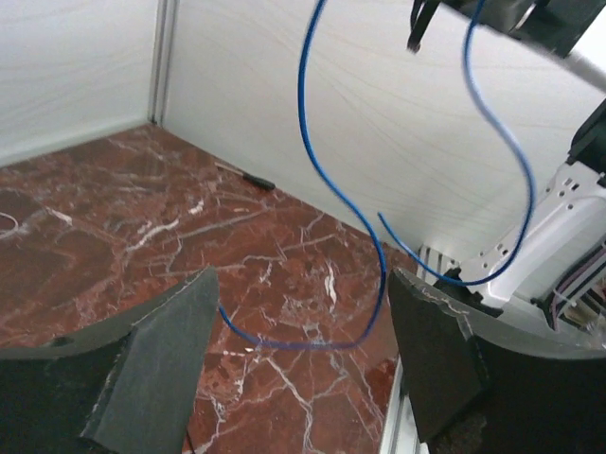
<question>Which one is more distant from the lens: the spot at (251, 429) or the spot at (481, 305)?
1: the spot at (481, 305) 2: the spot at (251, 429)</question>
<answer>1</answer>
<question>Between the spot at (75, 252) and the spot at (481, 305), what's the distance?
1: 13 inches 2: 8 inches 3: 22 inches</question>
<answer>3</answer>
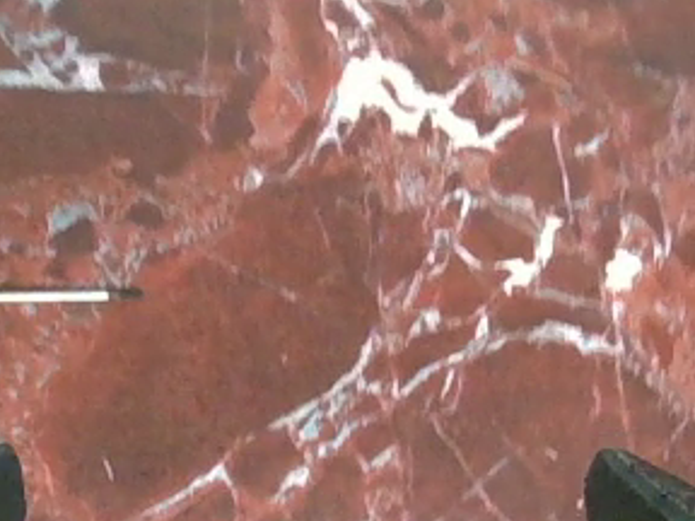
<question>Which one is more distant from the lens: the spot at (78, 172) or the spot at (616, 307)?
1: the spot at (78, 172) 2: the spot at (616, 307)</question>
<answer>2</answer>
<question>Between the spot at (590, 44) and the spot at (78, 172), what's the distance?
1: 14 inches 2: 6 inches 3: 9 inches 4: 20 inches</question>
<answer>3</answer>
